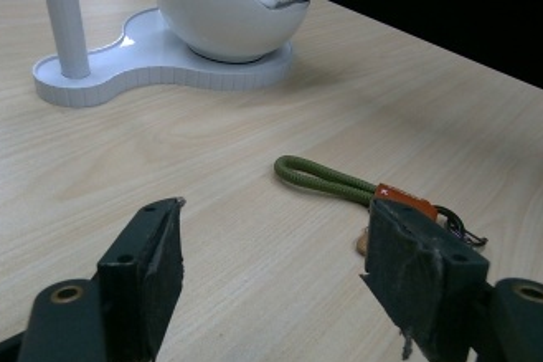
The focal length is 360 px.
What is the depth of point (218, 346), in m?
0.15
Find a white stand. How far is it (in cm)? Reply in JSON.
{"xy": [149, 58], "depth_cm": 29.7}
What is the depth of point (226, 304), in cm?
16.3
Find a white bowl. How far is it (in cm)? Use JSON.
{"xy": [231, 30], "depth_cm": 27.3}
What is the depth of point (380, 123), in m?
0.31
